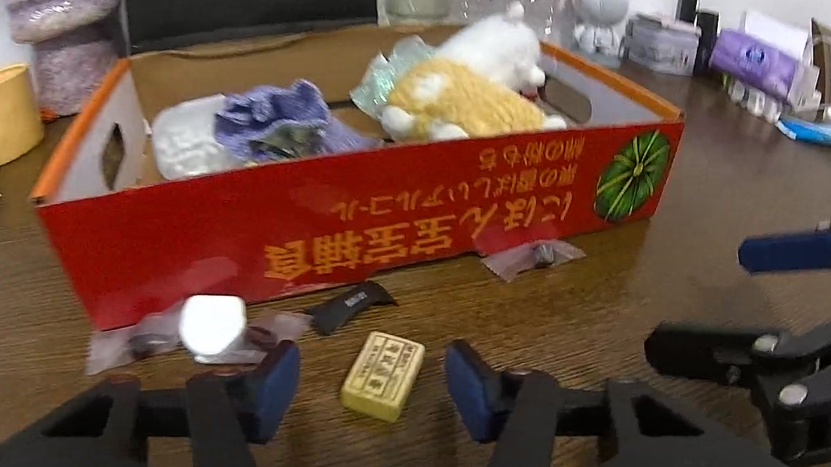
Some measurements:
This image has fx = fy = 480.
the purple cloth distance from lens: 215 mm
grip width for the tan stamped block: 24 mm
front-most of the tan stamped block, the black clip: the tan stamped block
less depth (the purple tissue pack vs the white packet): the white packet
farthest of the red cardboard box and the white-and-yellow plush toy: the white-and-yellow plush toy
